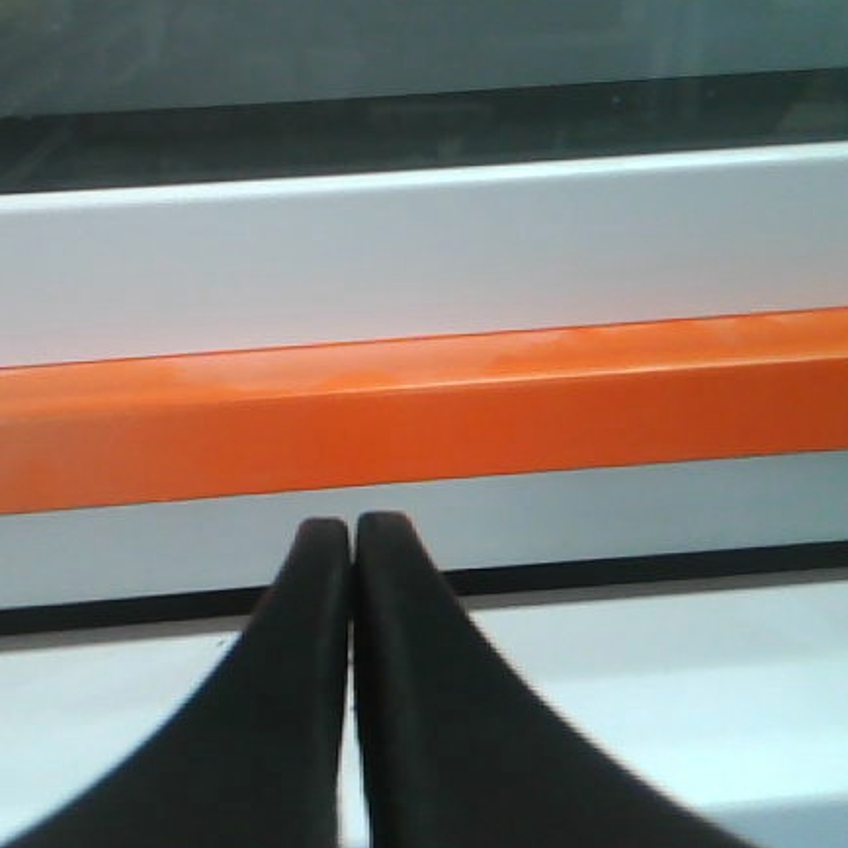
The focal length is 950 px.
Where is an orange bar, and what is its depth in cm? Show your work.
Position in the image: (376, 411)
Edges: (369, 342), (380, 480)
Span in pixels = sqrt((380 - 369)^2 + (480 - 342)^2) = 138 px
Real span ≈ 3.0 cm
Depth = focal length * real span / span in pixels = 950 * 3.0 / 138 = 20.7 cm
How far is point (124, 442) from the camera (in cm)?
19.1
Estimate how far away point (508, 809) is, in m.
0.061
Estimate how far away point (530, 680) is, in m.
0.215
